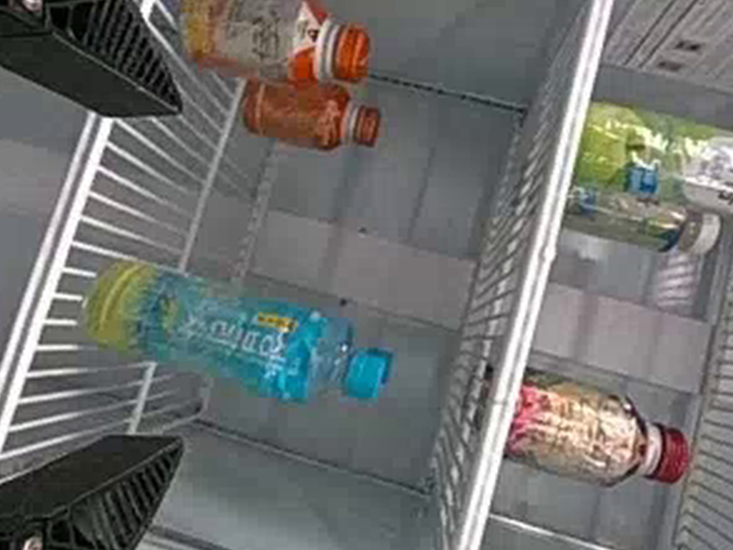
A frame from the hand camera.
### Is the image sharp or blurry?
Blurry

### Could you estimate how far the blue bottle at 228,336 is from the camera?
Approximately 356 mm

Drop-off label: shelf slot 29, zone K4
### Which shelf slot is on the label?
Shelf slot 29

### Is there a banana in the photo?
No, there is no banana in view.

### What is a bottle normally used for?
A bottle is normally used for holding liquids such as drinks.

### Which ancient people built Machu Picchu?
The Inca built Machu Picchu.

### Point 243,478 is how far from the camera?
Approximately 510 mm

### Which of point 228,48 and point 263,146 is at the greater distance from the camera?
Point 263,146

